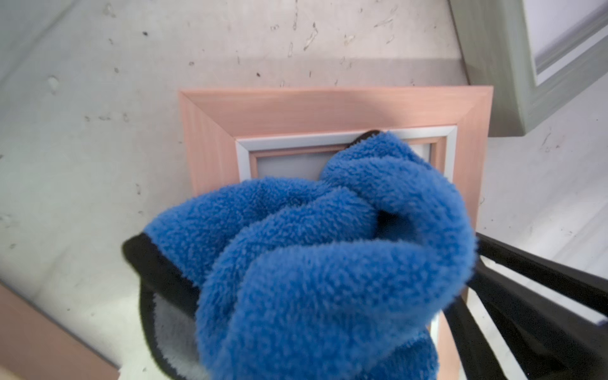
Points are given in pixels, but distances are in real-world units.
Straight-line distance, the spot at pixel (358, 79) to the spot at pixel (248, 109): 5.7 centimeters.
Between the spot at pixel (513, 238) and the spot at pixel (164, 40), the nearer to the camera turns out to be the spot at pixel (164, 40).
Looking through the camera, the spot at pixel (532, 55) is about 11.3 centimeters away.
The estimated distance from the spot at pixel (513, 238) to the spot at pixel (94, 171) is 25.1 centimeters.
The camera sees the spot at pixel (243, 143) at a depth of 8.8 centimeters.
Relative to the camera, the spot at pixel (358, 79) sits at a depth of 10.3 centimeters.
The image puts the spot at pixel (248, 109) at a depth of 8.2 centimeters.
